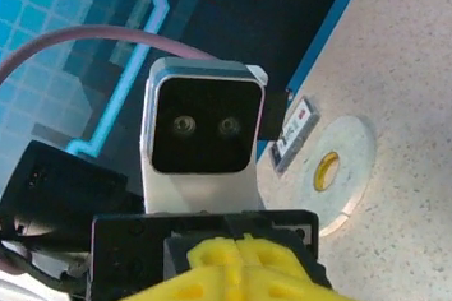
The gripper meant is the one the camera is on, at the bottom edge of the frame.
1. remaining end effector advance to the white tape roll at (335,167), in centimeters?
34.2 cm forward.
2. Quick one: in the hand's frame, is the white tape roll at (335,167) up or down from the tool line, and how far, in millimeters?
You'd move 197 mm down.
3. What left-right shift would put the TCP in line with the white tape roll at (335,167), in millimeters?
Around 101 mm to the right.
